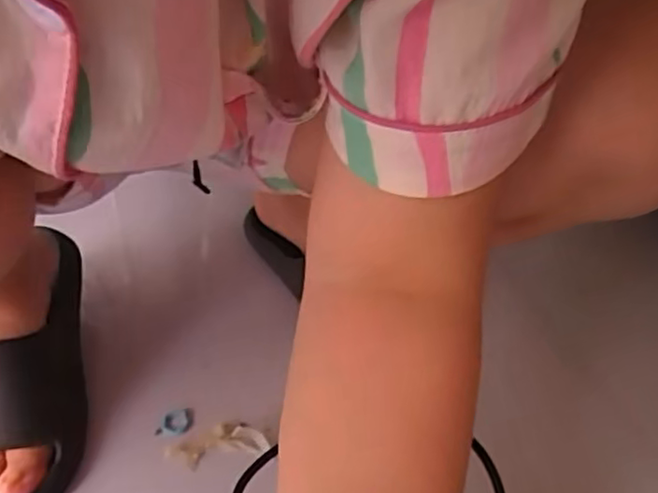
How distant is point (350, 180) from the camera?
0.965 feet

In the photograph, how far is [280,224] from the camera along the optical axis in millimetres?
679

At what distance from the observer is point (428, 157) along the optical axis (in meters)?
0.254

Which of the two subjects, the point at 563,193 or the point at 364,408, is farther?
the point at 563,193

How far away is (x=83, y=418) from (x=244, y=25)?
0.413m

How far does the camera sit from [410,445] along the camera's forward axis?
0.881 ft

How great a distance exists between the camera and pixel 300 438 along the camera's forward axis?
0.296 m

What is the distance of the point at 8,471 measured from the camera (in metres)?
0.494

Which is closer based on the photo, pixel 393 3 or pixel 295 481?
pixel 393 3

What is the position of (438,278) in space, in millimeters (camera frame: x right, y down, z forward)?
(49, 14, 282)

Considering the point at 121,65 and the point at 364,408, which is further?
the point at 364,408

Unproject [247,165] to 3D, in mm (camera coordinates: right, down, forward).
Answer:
(-58, -58, 458)

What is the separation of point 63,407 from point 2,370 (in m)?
0.056

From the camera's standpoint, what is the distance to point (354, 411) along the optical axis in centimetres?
28.3

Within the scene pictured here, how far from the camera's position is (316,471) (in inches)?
11.07

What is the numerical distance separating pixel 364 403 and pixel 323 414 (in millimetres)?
21

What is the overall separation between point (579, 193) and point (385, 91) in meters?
0.145

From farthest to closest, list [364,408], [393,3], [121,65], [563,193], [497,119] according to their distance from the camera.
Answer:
[563,193] > [364,408] > [497,119] > [393,3] > [121,65]

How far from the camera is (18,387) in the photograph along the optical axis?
1.689ft

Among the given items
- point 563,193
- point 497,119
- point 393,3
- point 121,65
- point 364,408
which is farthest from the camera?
point 563,193

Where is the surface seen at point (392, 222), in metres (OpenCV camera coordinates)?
(0.028, -0.011, 0.282)

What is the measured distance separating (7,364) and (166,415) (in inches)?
5.29

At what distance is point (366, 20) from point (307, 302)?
152mm
